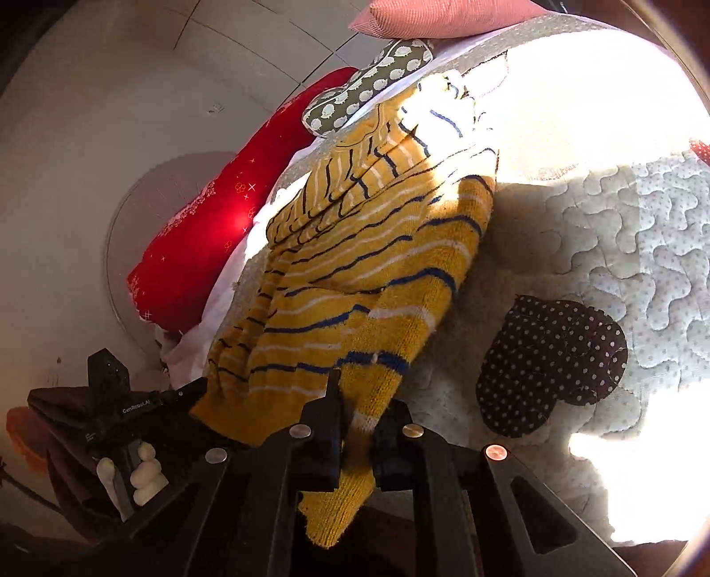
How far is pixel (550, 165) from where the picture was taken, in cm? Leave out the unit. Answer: 13.4
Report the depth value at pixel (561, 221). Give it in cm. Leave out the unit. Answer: 11.8
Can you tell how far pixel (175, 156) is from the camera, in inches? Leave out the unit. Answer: 53.2
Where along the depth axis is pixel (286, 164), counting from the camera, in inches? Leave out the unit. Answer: 30.4
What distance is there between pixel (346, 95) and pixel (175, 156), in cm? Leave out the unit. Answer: 149.3
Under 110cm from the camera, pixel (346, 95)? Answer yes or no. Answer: Yes.
